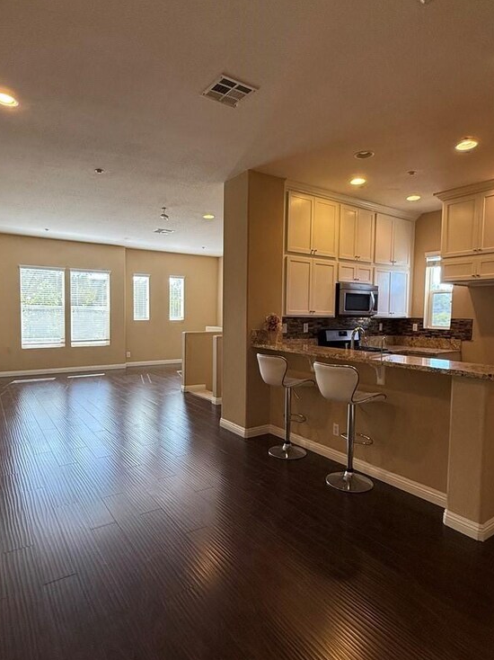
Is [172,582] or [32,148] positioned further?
[32,148]

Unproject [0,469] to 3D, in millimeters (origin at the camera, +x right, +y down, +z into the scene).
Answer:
(-2252, 1275, 3388)

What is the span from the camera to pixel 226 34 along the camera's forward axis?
2.04 meters

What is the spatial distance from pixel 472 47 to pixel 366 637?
9.96 feet

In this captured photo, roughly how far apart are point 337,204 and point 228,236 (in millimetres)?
1552

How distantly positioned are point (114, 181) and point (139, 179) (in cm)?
33

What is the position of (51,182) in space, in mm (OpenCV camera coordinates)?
(-2335, -1762, 4491)

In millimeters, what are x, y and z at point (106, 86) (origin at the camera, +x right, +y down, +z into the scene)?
(-939, -1619, 2527)

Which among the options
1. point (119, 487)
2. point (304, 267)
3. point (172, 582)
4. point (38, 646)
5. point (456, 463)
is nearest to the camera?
point (38, 646)

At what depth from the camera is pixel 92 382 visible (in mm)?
7456

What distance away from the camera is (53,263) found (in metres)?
8.24

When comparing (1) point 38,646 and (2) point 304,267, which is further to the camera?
(2) point 304,267

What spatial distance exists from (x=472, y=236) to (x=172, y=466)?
13.7ft

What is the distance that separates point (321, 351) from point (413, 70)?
229 cm

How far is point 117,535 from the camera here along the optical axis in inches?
94.7

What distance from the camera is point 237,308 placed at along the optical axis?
440cm

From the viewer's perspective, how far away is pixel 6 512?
104 inches

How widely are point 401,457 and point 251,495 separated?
4.18ft

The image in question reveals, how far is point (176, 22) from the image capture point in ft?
6.40

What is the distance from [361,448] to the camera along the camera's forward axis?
11.5 ft

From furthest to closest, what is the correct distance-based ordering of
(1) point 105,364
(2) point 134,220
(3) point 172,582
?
1. (1) point 105,364
2. (2) point 134,220
3. (3) point 172,582

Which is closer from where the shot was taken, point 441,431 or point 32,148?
point 441,431

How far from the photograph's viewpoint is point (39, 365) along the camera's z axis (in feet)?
26.9
